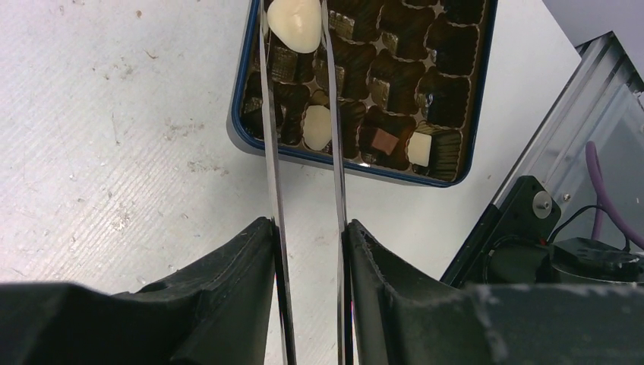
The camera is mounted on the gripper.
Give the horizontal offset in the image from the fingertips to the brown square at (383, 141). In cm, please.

5.3 centimeters right.

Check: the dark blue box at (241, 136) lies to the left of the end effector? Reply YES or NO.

YES.

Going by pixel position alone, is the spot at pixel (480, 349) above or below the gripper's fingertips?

In the photo, the spot at pixel (480, 349) is below the gripper's fingertips.

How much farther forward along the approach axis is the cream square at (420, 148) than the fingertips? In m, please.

I'd say 0.125 meters.

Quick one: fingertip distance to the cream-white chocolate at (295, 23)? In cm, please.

8.8 centimeters.

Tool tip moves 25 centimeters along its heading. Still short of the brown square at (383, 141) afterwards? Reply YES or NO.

NO.

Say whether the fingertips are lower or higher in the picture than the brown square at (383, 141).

The fingertips are lower in the picture.

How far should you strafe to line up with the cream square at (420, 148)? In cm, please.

My estimate is 9.0 centimeters right.

